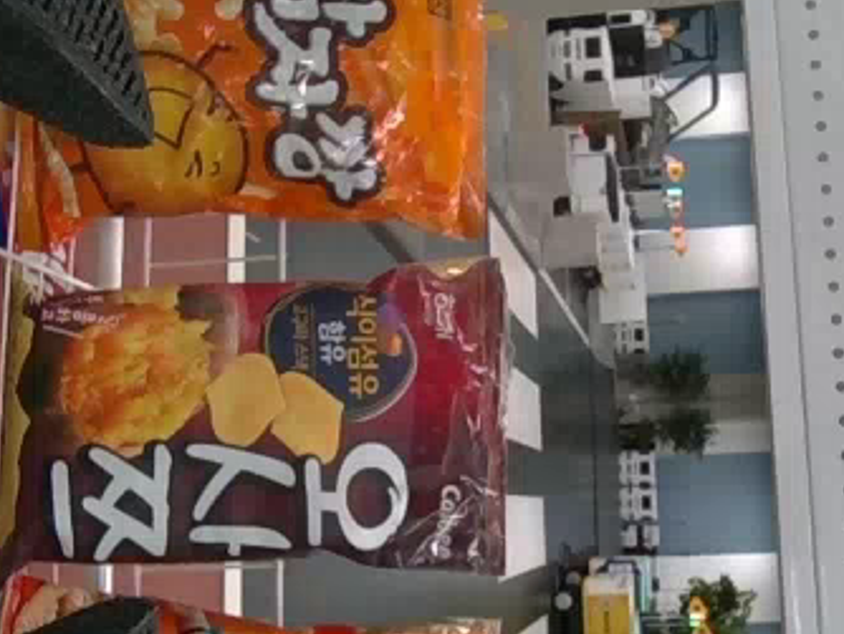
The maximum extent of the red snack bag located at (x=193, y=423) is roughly 221 mm.
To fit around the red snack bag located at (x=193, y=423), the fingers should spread 122 mm.
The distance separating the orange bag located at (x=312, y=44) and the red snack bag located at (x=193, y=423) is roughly 186 mm.
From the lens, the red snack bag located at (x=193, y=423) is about 431 mm away.
